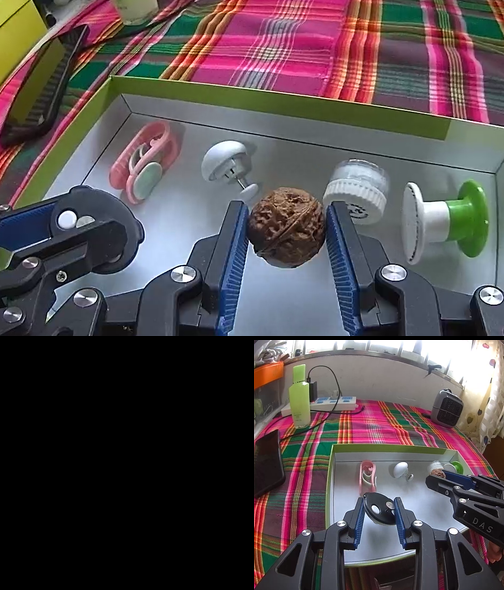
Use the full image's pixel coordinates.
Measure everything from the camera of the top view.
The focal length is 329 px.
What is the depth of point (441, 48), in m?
0.222
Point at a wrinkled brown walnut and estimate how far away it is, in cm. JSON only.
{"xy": [285, 228], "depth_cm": 10.9}
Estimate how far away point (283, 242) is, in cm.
10.9
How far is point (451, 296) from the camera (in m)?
0.070
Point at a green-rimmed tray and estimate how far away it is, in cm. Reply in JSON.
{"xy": [281, 105], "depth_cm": 16.4}
